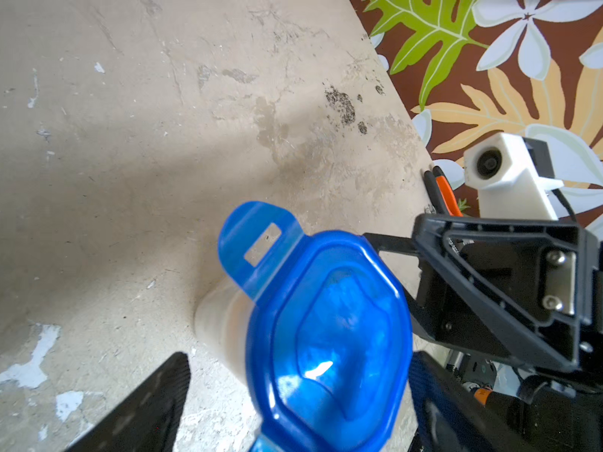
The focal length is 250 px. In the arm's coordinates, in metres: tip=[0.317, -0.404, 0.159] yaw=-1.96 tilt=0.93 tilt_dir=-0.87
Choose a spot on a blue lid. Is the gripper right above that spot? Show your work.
Blue lid: at (329, 332)
Going straight down, the gripper lands at: (303, 366)
Gap right in the image ≈ 0.008 m
Gap up in the image ≈ 0.011 m
Image right, in the arm's axes = (cos(yaw), sin(yaw)) = (cos(-1.96), sin(-1.96)) = (-0.379, -0.925)
Image up, in the arm's axes = (-sin(yaw), cos(yaw)) = (0.925, -0.379)
Move = gap right × image right + gap up × image up = 0.008 × (-0.379, -0.925) + 0.011 × (0.925, -0.379) = (0.007, -0.012) m
New position = tip + move = (0.317, -0.404) + (0.007, -0.012) = (0.324, -0.416) m
Distance to move = √(0.007² + (-0.012)²) = 0.014 m
Lined up (within 0.02 m)? 0.014 < 0.02, so yes
